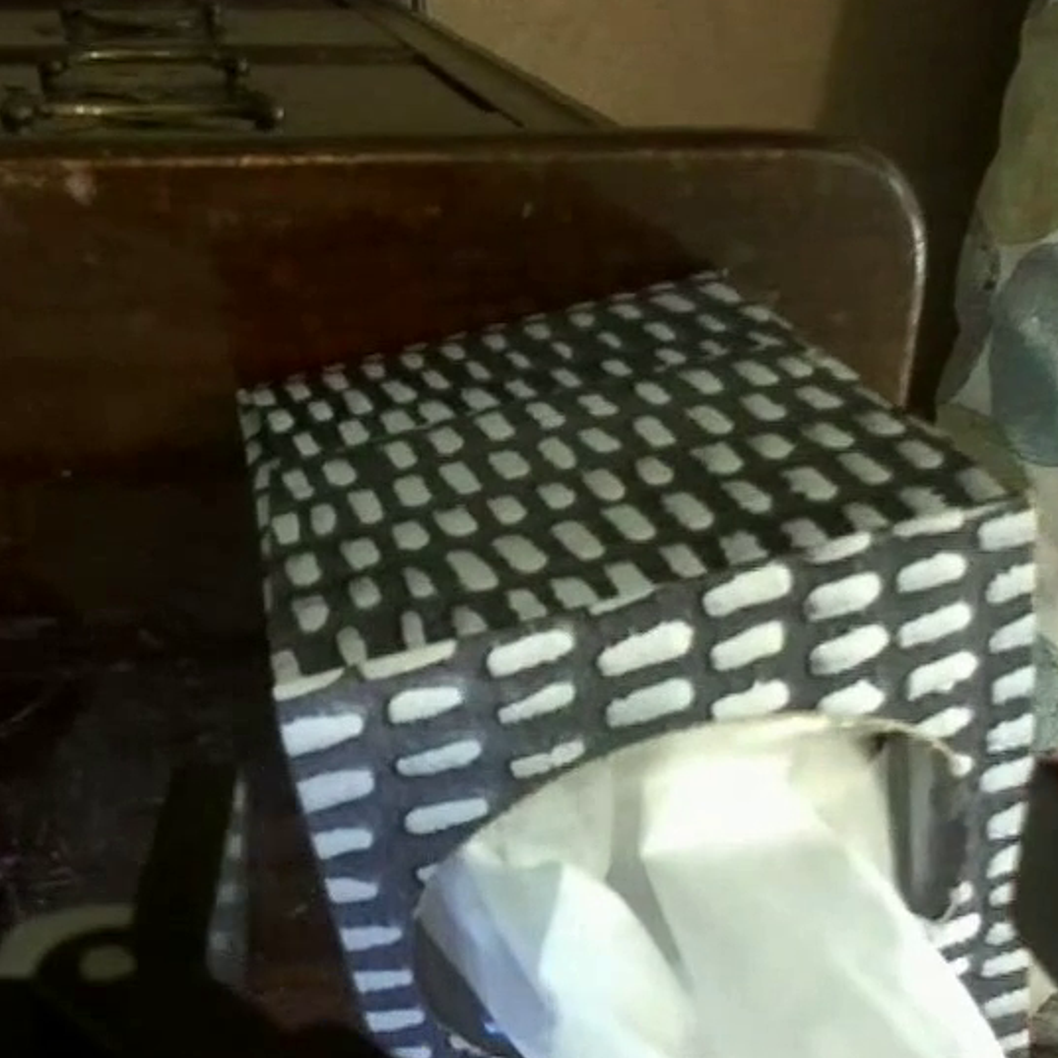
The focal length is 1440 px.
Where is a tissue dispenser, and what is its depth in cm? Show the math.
Position in the image: (625, 538)
Opposite edges: (285, 746), (1033, 633)
Apparent span = √((1033 - 285)² + (746 - 633)²) = 756 px
True span ≈ 11.1 cm
Depth = focal length × true span / apparent span = 1440 × 11.1 / 756 = 21.1 cm
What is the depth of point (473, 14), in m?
1.079
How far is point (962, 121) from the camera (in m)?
1.163
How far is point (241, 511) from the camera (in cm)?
33.4
